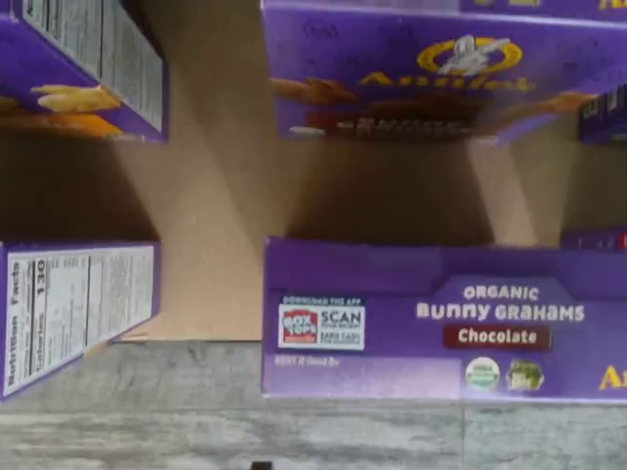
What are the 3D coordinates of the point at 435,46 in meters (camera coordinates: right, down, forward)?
(0.037, -0.065, 0.194)

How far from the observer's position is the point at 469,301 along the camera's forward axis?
0.168 meters

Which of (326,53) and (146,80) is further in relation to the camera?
(146,80)

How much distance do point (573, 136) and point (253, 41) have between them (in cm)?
20.9

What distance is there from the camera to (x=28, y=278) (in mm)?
184

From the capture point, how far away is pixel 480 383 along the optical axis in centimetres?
17.1

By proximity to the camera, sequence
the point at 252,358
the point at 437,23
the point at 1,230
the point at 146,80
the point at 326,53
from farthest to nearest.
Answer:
the point at 252,358 > the point at 1,230 > the point at 146,80 > the point at 326,53 > the point at 437,23

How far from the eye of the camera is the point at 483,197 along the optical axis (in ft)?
1.223

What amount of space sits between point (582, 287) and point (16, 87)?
0.722 ft

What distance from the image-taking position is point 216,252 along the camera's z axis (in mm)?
367

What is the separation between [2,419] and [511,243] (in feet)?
1.239

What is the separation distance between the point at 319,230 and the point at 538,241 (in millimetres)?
139

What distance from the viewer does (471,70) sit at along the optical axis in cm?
21.6

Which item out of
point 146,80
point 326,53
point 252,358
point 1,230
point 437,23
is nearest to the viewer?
point 437,23

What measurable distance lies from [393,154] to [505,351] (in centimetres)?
21.7

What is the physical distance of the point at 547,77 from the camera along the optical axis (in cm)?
22.2

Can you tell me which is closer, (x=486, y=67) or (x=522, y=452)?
(x=486, y=67)

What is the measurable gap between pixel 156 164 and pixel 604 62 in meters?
0.254

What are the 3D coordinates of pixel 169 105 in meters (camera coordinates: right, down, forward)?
(-0.092, -0.085, 0.361)

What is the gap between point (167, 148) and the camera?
362 millimetres

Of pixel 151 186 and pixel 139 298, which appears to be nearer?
pixel 139 298

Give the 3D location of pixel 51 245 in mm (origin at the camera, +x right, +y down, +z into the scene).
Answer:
(-92, 0, 202)

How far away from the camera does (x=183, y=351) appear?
43.6 cm
